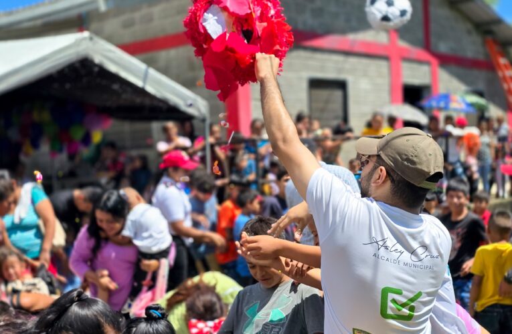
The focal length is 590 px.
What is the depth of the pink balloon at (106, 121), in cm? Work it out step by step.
Opposite edges: (104, 114), (104, 129)
Physical size ≈ 24.4 cm
Size in pixels = 129 − 114 = 15 px
Depth = focal length × physical size ÷ size in pixels = 590 × 24.4 ÷ 15 = 959.7 cm
